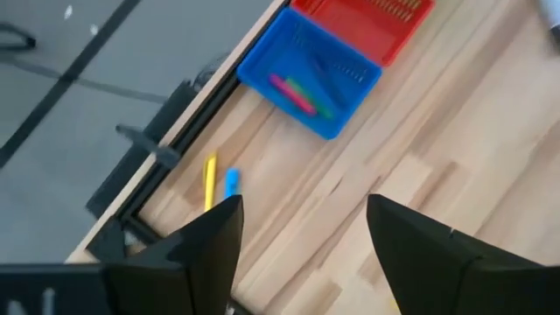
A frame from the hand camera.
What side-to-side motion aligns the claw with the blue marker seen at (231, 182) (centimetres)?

8.4cm to the left

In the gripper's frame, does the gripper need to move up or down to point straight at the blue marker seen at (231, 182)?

Down

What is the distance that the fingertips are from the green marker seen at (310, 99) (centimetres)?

32.0cm

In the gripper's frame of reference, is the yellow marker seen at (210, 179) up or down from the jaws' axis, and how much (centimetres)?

10.8cm down

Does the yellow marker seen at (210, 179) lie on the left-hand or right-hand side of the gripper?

Left

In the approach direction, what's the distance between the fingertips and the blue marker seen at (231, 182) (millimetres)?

271mm

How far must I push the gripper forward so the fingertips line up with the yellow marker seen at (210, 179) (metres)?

0.272m

